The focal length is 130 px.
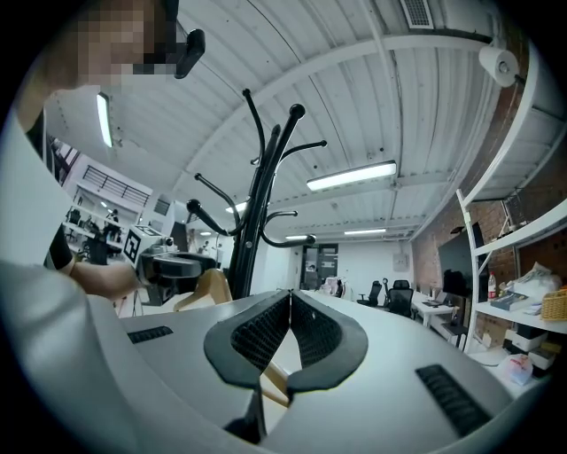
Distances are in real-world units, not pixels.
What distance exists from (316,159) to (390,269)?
15.140ft

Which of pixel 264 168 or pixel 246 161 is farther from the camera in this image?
pixel 246 161

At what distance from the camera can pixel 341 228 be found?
4307 mm

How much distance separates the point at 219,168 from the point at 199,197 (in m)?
1.80

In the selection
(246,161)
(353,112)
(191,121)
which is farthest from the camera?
(246,161)

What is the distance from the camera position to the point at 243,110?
1.08m

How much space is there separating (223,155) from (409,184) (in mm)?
3237

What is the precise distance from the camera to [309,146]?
14.62 inches

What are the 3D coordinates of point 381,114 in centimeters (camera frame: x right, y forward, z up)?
(104.9, 104.6, 124.3)

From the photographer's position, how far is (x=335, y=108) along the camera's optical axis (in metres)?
1.14

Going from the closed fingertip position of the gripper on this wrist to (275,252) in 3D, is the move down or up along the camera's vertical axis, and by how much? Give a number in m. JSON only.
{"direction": "down", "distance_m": 0.918}

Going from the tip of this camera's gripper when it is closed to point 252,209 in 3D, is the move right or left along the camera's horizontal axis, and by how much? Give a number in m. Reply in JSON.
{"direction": "left", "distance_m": 0.065}

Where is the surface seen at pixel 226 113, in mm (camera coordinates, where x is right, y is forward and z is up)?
(-770, 1302, 1409)

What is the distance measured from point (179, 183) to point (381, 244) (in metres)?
6.44

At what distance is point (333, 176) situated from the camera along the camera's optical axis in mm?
1678

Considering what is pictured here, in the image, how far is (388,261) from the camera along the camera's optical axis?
4.06 meters

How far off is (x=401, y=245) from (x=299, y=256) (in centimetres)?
392.8

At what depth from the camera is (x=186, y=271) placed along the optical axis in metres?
0.20

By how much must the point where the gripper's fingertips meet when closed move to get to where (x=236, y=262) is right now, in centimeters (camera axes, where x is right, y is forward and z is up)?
(-9.2, 13.7, -1.7)

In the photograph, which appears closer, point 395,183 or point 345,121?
point 345,121

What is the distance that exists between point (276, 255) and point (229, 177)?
3191mm

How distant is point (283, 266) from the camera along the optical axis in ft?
16.12

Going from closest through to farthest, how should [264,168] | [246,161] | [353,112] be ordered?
[264,168] → [353,112] → [246,161]

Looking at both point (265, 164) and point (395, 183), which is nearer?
point (265, 164)

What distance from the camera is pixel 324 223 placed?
14.797ft

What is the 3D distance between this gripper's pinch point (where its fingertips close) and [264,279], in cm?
467.0

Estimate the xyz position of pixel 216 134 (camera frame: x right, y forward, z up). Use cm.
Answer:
(-88.7, 136.4, 114.6)
